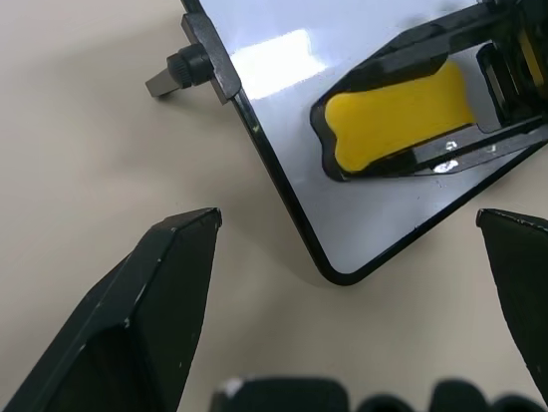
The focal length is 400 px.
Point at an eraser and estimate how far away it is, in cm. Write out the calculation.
Location: (401, 132)
Edge pixels: (335, 136), (466, 97)
Span in pixels = √((466 - 335)² + (136 - 97)²) = 137 px
Real span ≈ 5.1 cm
Depth = focal length × real span / span in pixels = 400 × 5.1 / 137 = 14.9 cm
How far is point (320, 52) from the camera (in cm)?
14.2
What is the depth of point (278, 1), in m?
0.135
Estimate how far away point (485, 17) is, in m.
0.137
